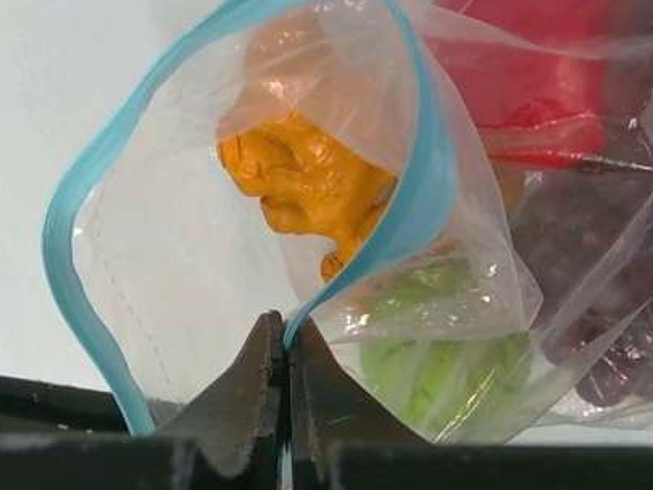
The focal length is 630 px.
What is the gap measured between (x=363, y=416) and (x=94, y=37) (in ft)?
0.957

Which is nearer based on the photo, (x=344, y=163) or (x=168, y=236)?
(x=344, y=163)

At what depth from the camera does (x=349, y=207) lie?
0.840 feet

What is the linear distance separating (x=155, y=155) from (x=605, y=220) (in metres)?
0.223

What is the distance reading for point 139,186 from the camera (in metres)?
0.346

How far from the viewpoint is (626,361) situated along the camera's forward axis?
23.8cm

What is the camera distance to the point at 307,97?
0.806ft

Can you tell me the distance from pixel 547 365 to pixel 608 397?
2.8cm

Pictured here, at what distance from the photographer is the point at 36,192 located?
0.376 meters

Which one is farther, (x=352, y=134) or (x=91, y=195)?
(x=91, y=195)

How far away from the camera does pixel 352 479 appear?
1.28 inches

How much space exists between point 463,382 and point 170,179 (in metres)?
0.186

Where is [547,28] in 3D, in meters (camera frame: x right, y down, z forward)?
(0.069, -0.069, 0.202)

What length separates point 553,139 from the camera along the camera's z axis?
209 mm

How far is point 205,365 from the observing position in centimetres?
39.1

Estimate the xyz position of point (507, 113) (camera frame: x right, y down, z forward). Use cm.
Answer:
(5.9, -4.4, 21.3)

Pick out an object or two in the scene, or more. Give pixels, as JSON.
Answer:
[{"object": "green round fruit", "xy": [439, 347]}]

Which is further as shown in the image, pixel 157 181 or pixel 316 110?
pixel 157 181
